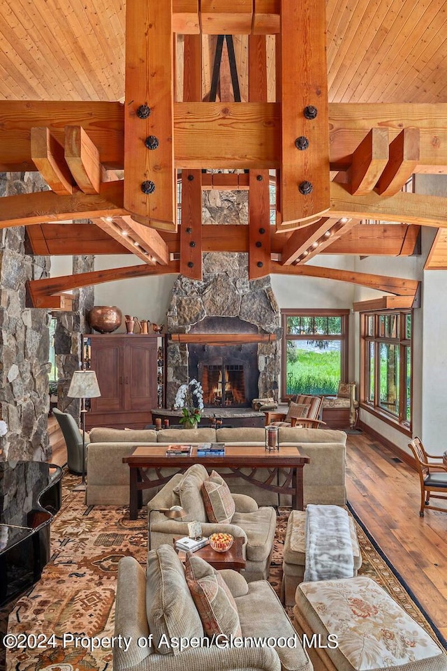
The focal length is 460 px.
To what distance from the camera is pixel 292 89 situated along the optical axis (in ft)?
6.40

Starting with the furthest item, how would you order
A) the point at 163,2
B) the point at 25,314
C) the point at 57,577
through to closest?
the point at 25,314 → the point at 57,577 → the point at 163,2

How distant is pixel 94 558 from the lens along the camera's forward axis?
4074 millimetres

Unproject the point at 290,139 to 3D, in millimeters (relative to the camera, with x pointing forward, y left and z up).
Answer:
(1979, -288, 839)

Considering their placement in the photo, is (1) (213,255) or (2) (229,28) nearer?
(2) (229,28)

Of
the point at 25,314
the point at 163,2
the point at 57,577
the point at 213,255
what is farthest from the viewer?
the point at 213,255

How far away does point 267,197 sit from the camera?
5324 mm

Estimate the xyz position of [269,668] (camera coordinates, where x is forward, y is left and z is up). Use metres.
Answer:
(2.02, -0.20, -1.45)

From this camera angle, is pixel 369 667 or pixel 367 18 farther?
pixel 367 18

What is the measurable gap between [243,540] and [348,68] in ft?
15.5

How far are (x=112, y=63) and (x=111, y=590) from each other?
5.18 metres

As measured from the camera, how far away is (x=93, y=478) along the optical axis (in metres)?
5.35

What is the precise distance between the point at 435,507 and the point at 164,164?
4603mm

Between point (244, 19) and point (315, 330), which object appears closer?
point (244, 19)

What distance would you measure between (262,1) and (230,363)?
792cm

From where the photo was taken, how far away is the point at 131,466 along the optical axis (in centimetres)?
484

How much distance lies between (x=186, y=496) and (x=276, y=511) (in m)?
1.85

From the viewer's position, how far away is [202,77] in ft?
23.3

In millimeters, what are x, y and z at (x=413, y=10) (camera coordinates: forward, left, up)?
(3764, -1542, 2641)

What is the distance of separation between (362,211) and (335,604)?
2.14m

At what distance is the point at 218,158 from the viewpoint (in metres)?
2.09

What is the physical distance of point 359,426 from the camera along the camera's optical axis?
9.39m

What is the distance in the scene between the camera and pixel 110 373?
8.98 meters
